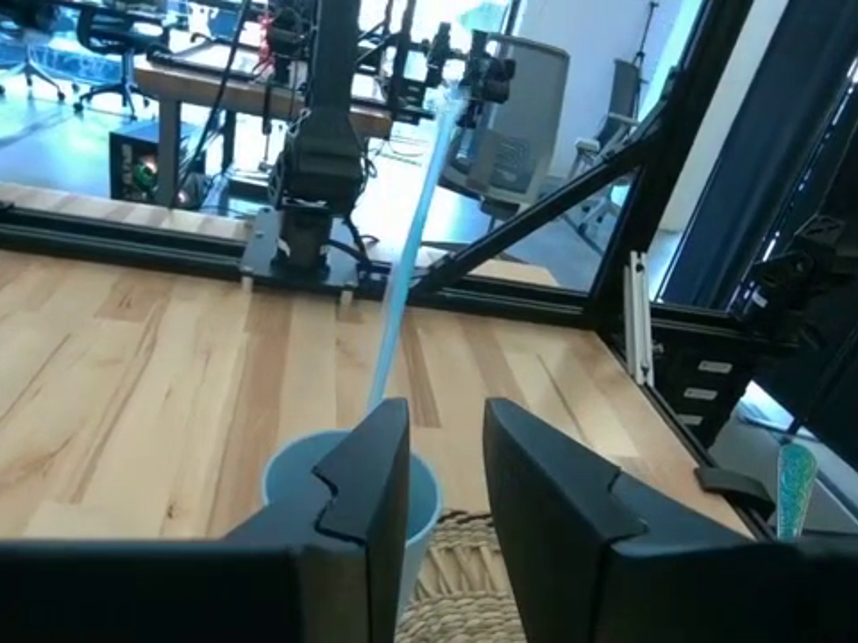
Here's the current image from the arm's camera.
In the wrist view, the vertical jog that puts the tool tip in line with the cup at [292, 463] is 99 mm down.
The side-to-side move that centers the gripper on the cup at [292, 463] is 60 mm left.
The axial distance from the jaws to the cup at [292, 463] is 139 mm.
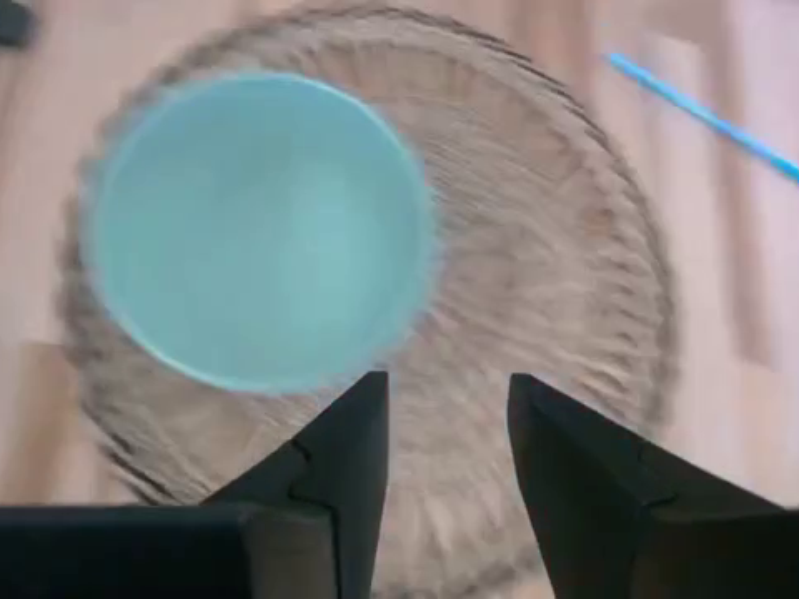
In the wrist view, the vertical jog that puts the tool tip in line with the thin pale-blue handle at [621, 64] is 84 mm up.
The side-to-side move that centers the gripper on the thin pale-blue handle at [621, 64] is 163 mm right.
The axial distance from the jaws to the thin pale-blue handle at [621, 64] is 359 mm.
